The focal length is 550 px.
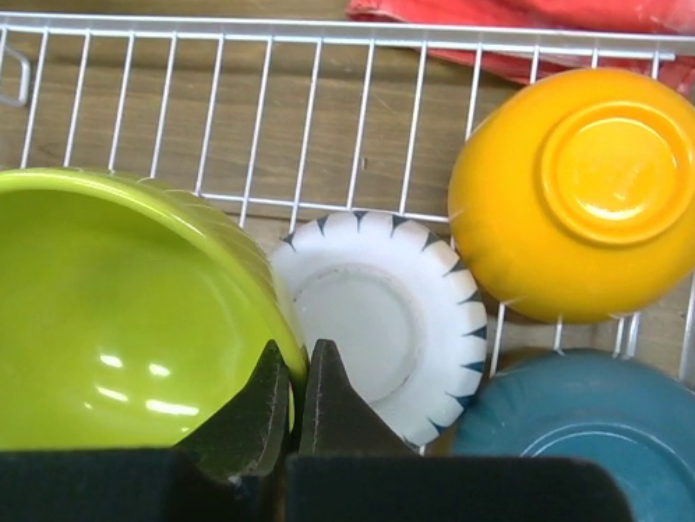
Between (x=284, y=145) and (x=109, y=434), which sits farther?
(x=284, y=145)

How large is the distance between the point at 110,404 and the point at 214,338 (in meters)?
0.04

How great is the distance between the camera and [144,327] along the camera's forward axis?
172mm

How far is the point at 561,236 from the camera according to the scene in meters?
0.20

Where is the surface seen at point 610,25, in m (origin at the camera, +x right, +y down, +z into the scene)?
(0.119, -0.107, 0.255)

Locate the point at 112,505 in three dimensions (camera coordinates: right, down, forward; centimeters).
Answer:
(-1.4, 1.4, 3.1)

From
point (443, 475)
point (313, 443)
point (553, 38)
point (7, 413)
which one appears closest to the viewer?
point (443, 475)

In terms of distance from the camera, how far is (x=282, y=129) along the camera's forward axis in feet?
1.06

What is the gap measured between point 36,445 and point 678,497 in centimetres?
21.3

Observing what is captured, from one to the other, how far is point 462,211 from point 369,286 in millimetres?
58

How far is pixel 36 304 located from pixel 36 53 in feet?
0.88

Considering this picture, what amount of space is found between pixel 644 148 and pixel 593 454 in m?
0.11

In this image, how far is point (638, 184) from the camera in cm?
19.6

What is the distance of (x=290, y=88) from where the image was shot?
1.070ft

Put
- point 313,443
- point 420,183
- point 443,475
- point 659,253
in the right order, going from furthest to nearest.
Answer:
point 420,183, point 659,253, point 313,443, point 443,475

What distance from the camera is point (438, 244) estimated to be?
226 mm

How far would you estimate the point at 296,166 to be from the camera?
32.1 centimetres

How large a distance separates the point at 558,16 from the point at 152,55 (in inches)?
9.24

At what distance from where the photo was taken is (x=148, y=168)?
335 millimetres

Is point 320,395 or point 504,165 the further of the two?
point 504,165

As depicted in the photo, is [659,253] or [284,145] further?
[284,145]

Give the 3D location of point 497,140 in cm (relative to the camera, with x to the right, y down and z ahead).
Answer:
(6.0, -4.8, 22.3)

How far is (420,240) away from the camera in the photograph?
0.22 m
